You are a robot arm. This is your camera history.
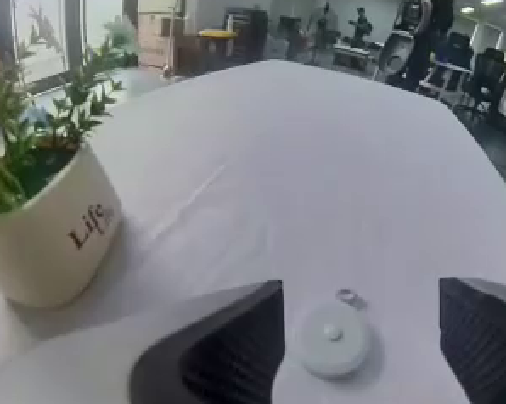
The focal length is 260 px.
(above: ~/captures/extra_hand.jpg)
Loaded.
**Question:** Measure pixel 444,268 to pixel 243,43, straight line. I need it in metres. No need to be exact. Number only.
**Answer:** 4.7

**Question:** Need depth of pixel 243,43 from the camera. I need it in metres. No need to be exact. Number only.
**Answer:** 4.0

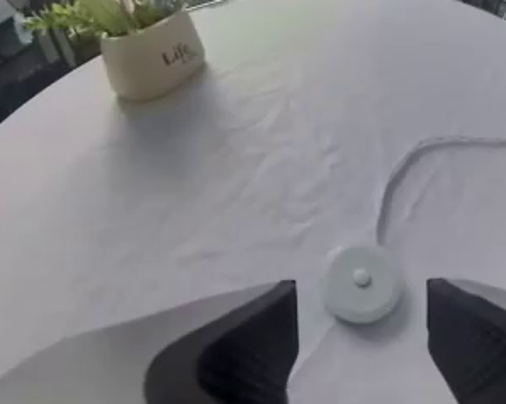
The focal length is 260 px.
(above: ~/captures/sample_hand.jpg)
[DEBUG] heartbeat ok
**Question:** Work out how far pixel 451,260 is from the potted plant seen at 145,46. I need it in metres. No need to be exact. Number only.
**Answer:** 0.4

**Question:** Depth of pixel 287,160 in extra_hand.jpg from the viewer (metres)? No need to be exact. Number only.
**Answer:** 0.3

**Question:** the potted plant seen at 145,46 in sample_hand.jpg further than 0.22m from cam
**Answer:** Yes

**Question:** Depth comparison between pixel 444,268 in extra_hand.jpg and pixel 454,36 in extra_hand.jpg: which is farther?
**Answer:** pixel 454,36 in extra_hand.jpg

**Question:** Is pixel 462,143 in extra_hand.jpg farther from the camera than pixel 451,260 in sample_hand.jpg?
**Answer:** Yes

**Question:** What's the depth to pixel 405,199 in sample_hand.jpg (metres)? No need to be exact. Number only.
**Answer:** 0.2

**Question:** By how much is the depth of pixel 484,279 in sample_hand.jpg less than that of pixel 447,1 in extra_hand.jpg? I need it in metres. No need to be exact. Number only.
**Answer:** 1.3

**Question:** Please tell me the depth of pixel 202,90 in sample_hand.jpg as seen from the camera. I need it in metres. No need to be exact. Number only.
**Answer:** 0.3

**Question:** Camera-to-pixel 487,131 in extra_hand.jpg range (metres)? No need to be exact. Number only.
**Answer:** 2.4

